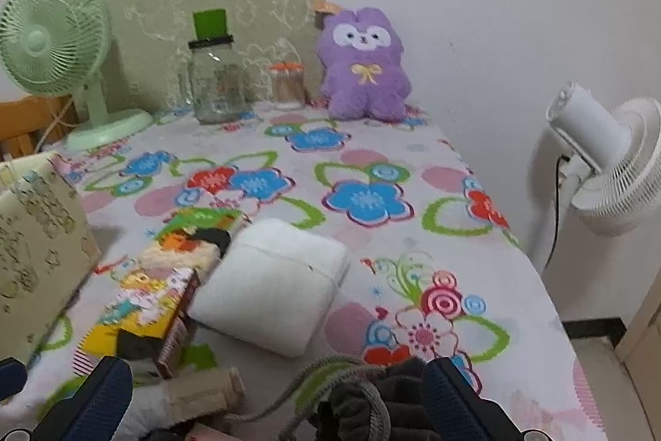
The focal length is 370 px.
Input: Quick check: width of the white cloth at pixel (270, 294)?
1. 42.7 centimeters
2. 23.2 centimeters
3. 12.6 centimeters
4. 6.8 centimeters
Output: 4
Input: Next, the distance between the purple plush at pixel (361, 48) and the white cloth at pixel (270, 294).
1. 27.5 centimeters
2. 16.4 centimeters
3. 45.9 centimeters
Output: 3
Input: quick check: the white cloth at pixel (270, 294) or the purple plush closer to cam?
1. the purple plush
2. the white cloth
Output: 2
